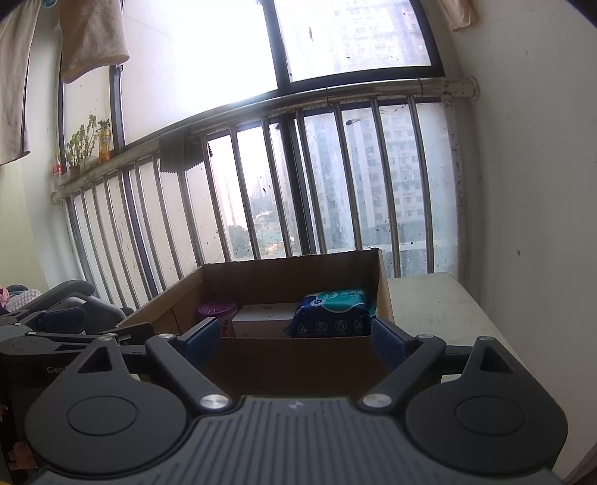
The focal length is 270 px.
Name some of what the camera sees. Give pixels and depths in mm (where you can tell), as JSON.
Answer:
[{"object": "white tabletop", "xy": [437, 310], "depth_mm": 354}, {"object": "can", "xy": [218, 312]}]

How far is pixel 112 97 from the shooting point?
2.931ft

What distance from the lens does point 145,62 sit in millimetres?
845

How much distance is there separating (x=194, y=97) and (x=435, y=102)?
0.821 m

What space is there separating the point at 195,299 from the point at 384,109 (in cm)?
69.4

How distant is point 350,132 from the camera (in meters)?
0.735

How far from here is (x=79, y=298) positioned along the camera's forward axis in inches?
17.22

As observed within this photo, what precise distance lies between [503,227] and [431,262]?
24.8 cm

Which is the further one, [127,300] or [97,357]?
[127,300]

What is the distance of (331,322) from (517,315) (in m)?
0.578

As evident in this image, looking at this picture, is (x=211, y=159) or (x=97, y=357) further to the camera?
(x=211, y=159)

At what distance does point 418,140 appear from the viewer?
2.220 ft

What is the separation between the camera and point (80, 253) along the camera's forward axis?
113.5cm

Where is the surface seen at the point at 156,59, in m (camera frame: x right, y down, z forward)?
(-0.594, -0.805, 0.835)

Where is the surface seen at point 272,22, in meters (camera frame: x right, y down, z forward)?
(-0.092, -0.788, 0.704)

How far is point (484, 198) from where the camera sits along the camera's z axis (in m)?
0.696

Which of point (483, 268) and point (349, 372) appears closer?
point (349, 372)

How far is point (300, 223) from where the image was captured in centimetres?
88.6
